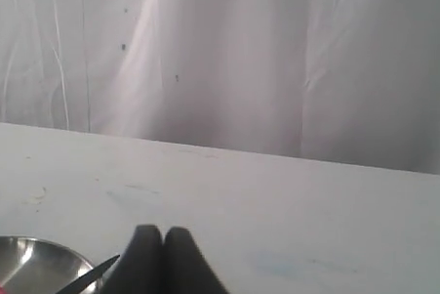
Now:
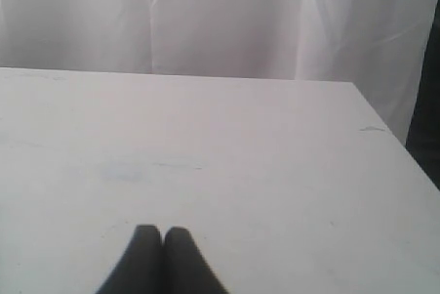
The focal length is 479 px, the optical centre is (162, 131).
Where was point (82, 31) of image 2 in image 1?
[234, 113]
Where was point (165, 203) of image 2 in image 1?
out of view
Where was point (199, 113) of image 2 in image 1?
[353, 208]
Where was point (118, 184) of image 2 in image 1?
[269, 277]
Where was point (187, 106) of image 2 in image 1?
[340, 198]
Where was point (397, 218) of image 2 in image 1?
out of view
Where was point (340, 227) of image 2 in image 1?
out of view
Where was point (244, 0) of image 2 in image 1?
[406, 92]
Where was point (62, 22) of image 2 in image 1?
[216, 104]
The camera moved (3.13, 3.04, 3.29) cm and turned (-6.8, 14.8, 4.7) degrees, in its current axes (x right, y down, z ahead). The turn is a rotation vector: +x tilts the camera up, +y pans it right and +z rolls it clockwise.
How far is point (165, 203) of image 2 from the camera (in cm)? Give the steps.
In image 1: out of view, so can't triangulate
Depth by eye ~ 45.0 cm
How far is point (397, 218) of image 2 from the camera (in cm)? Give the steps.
In image 1: out of view, so can't triangulate
Depth by eye ~ 42.5 cm
